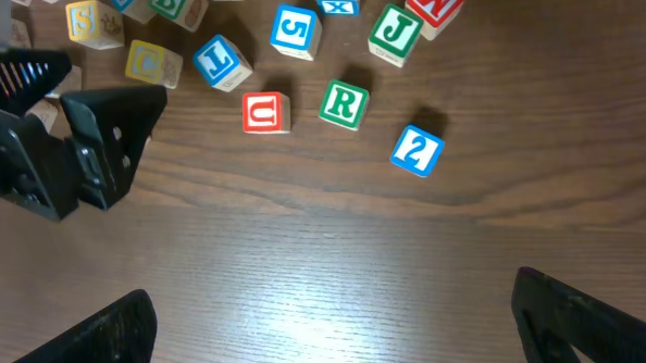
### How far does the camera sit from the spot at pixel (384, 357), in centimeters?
Around 30.4 cm

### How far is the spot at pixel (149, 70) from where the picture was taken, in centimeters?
Around 28.3 cm

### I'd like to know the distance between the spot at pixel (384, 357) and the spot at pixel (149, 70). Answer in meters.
Around 0.311 m

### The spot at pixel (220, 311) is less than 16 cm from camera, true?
No

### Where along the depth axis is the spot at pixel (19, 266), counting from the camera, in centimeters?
Around 36.1 cm

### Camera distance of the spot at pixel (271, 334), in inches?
Around 12.6 in

